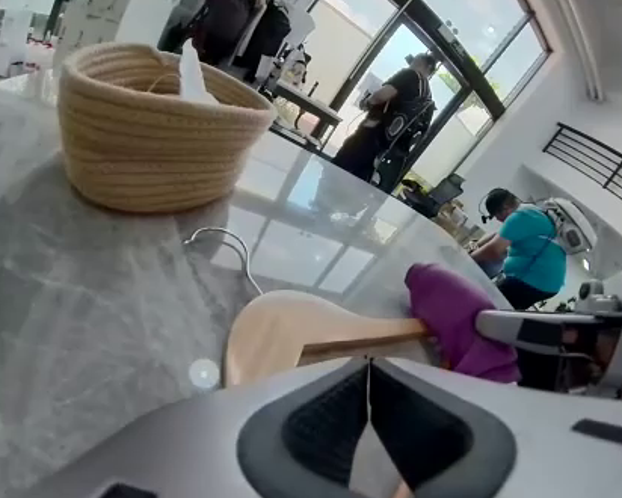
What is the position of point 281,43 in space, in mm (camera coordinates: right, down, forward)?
(-427, -2183, 1991)

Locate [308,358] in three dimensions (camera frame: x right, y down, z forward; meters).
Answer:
(-0.003, 0.073, 0.145)

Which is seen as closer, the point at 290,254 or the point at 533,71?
the point at 290,254

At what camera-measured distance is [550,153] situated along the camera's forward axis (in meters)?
2.80

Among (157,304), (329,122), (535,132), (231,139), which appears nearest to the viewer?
(157,304)

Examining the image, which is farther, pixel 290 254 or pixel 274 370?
pixel 290 254

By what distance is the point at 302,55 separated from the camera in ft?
6.88

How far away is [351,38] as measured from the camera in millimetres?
2332

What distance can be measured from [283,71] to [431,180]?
310.2 centimetres

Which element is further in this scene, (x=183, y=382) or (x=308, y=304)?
(x=308, y=304)

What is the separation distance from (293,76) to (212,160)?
2670mm

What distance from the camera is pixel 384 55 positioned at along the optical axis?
2.46m

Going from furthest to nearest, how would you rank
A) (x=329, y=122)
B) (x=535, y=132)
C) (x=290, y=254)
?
(x=535, y=132) > (x=329, y=122) > (x=290, y=254)

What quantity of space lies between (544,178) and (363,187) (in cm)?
504.6

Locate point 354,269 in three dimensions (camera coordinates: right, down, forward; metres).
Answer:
(0.048, 0.023, 0.253)

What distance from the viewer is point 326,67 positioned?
8.387 feet

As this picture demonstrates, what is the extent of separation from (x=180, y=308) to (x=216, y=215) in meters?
0.10

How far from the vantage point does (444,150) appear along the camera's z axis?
3381 mm

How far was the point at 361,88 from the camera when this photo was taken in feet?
9.04

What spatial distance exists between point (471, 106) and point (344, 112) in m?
2.26

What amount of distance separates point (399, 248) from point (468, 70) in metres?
4.11

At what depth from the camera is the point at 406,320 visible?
203 millimetres

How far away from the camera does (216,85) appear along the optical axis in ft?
0.79
